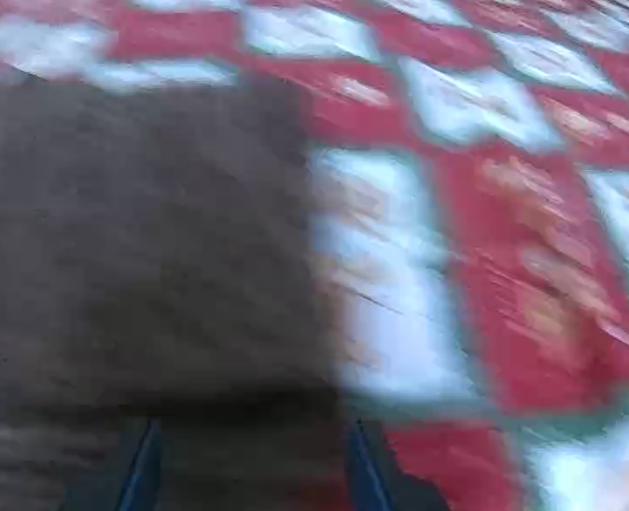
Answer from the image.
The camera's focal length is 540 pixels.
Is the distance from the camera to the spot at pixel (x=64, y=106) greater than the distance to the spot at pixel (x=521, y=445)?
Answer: yes
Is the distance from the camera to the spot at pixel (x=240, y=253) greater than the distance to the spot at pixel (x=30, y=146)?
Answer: no
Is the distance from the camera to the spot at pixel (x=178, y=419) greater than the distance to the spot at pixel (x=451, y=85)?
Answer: no
